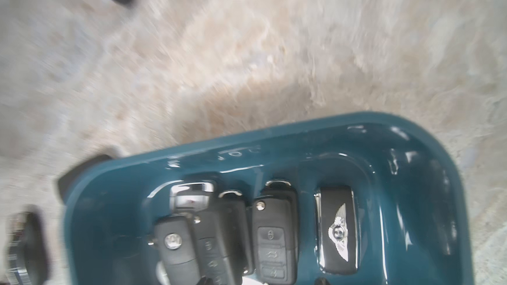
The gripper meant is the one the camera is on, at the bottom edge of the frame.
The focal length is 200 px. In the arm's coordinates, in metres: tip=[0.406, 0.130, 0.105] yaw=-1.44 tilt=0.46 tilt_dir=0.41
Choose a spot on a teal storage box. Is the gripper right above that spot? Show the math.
Teal storage box: pixel (292, 135)
Spot straight below the gripper: (274, 240)
Error right in the picture: about 0.013 m
Error up in the picture: about 0.070 m
Picture right, in the arm's axes = (cos(yaw), sin(yaw)) = (cos(-1.44), sin(-1.44)) = (0.130, -0.991)
Picture up, in the arm's axes = (-sin(yaw), cos(yaw)) = (0.991, 0.130)
Move = error right * picture right + error up * picture up = 0.013 * (0.130, -0.991) + 0.070 * (0.991, 0.130) = (0.071, -0.004) m
New position = tip + move = (0.406, 0.130) + (0.071, -0.004) = (0.477, 0.126) m
Length of the move = sqrt(0.071^2 + (-0.004)^2) = 0.071 m
Lined up (within 0.02 m)? 0.071 >= 0.02, so no
